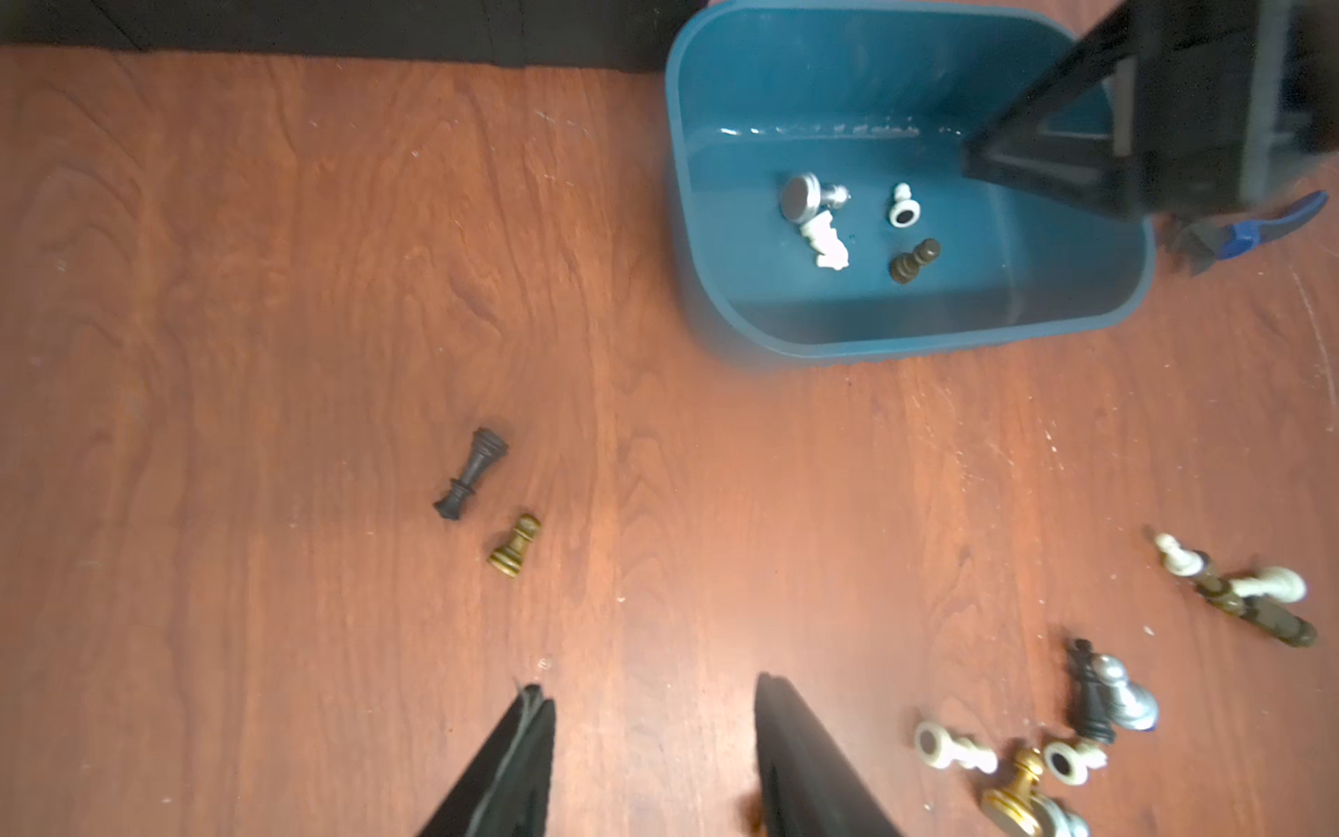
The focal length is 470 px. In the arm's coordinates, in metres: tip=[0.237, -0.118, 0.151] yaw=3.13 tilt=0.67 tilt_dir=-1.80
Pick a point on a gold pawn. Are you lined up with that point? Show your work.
Gold pawn: at (517, 547)
Where the gripper would land if it went straight down: (612, 585)
Error right in the image ~ -0.046 m
Error up in the image ~ 0.018 m
Image right, in the arm's axes = (cos(yaw), sin(yaw)) = (cos(3.13), sin(3.13)) = (-1.000, 0.012)
Image up, in the arm's axes = (-sin(yaw), cos(yaw)) = (-0.012, -1.000)
Move = error right * image right + error up * image up = -0.046 * (-1.000, 0.012) + 0.018 * (-0.012, -1.000) = (0.046, -0.019) m
Target = tip + move = (0.237, -0.118) + (0.046, -0.019) = (0.283, -0.137) m
Distance to move = sqrt(0.046**2 + (-0.019)**2) = 0.050 m
Lined up (within 0.02 m)? 0.050 >= 0.02, so no
